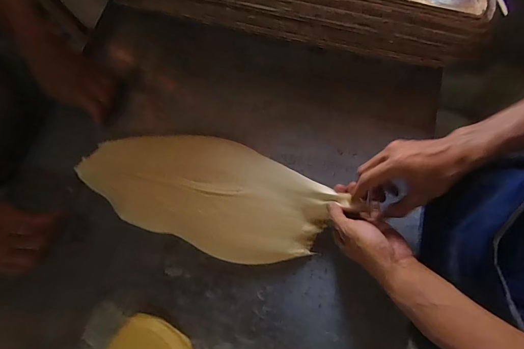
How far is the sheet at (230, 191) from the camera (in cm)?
46.8
